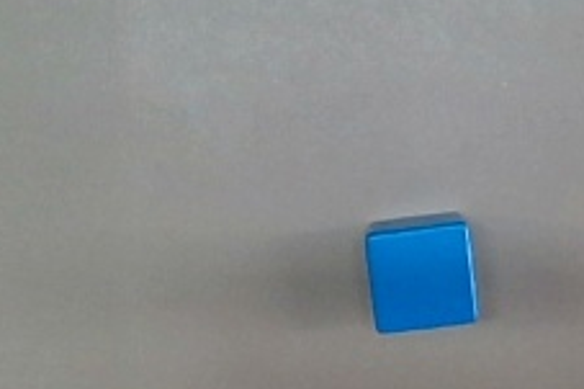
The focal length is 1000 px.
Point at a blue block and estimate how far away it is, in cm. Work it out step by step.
Position in the image: (420, 261)
Endpoints: (415, 217), (427, 327)
Span in the image = √((427 - 415)² + (327 - 217)²) = 111 px
Real span ≈ 5.4 cm
Distance = focal length × real span / span in the image = 1000 × 5.4 / 111 = 48.6 cm
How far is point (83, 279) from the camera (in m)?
0.527
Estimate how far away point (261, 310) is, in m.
0.531
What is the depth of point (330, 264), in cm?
52.6
